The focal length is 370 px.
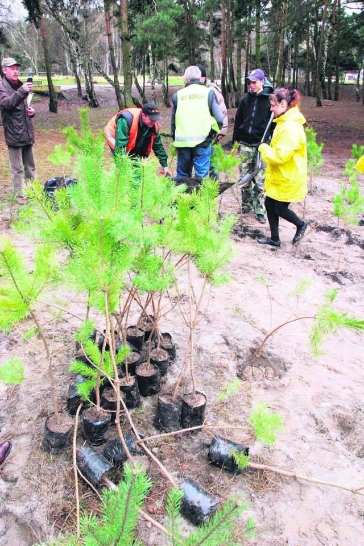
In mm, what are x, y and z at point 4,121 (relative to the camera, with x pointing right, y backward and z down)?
(-2432, -5082, -2073)

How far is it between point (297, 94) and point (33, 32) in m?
40.7

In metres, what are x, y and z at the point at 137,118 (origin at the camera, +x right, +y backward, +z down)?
(-0.46, -3.84, -1.60)

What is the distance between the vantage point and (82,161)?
55.9 inches

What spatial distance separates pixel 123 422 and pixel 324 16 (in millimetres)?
20604

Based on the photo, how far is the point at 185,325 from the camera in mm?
3102

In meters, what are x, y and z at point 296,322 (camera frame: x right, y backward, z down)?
(0.98, -3.18, 0.43)

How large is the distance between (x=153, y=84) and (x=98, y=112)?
10.6ft

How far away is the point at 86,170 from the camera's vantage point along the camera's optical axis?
55.2 inches

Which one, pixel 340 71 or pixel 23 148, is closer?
pixel 23 148

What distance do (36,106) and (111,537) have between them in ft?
68.7

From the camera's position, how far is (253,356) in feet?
9.04

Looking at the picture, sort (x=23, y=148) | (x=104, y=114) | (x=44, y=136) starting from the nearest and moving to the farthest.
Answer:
(x=23, y=148) < (x=44, y=136) < (x=104, y=114)

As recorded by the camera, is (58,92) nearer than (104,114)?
No

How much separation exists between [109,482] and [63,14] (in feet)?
59.4

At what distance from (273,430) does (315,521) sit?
1.50ft

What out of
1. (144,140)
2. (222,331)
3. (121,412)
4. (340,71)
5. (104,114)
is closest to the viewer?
(121,412)

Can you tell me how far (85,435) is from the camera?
6.60ft

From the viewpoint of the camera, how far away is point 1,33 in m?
14.8

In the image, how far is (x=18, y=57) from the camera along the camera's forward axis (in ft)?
96.9

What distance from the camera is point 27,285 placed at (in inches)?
51.2

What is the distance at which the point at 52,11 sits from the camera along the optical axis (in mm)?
13750

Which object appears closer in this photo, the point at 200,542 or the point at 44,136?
the point at 200,542
